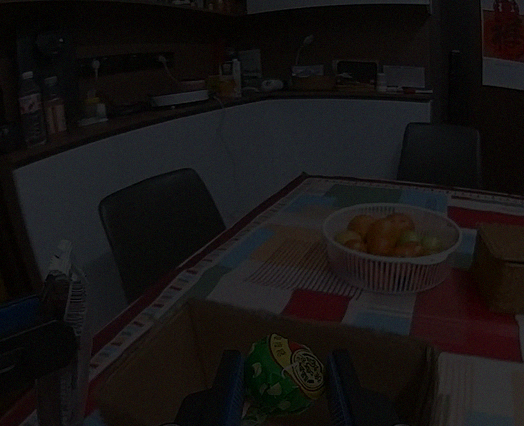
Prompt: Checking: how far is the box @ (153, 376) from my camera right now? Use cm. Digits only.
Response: 30.8

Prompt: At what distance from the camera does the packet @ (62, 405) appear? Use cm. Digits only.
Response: 11.9

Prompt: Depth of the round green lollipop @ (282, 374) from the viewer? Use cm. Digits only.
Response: 10.0

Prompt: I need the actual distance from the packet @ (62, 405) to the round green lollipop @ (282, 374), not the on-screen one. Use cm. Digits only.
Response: 8.8

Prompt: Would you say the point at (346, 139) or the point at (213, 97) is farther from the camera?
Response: point at (346, 139)

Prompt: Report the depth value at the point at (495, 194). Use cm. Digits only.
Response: 106.0

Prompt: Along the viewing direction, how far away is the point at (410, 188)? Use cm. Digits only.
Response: 113.9

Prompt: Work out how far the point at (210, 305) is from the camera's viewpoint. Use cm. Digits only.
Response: 35.0

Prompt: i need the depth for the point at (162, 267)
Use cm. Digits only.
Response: 99.3

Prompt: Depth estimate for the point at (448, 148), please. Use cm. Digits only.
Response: 161.0

